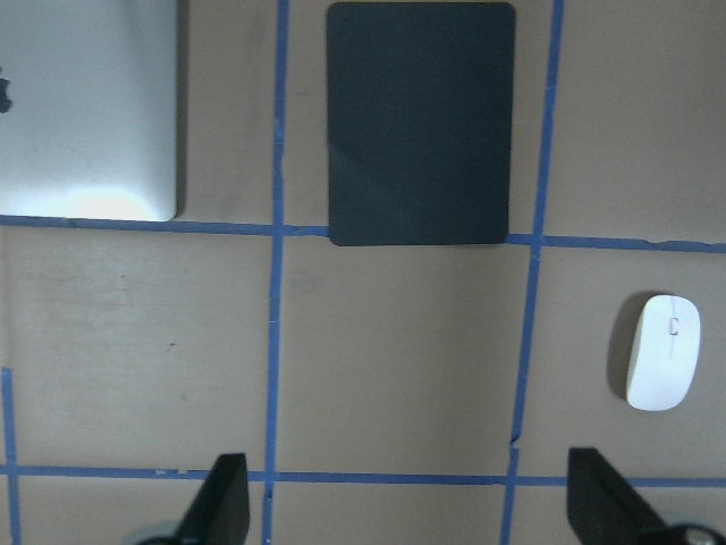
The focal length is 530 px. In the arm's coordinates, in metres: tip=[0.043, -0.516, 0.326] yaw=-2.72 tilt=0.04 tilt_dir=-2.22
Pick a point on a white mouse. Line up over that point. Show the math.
White mouse: pixel (664, 357)
Spot straight below the gripper: (365, 302)
Error right in the image ≈ 0.277 m
Error up in the image ≈ -0.056 m
Image right, in the arm's axes = (cos(yaw), sin(yaw)) = (cos(-2.72), sin(-2.72)) = (-0.912, -0.409)
Image up, in the arm's axes = (-sin(yaw), cos(yaw)) = (0.409, -0.912)
Move = error right · image right + error up · image up = 0.277 · (-0.912, -0.409) + (-0.056) · (0.409, -0.912) = (-0.276, -0.062) m
Target = tip + move = (0.043, -0.516) + (-0.276, -0.062) = (-0.233, -0.578) m
Distance to move = √((-0.276)² + (-0.062)²) = 0.283 m
Lined up before the move (within 0.02 m)? 0.283 ≥ 0.02, so no
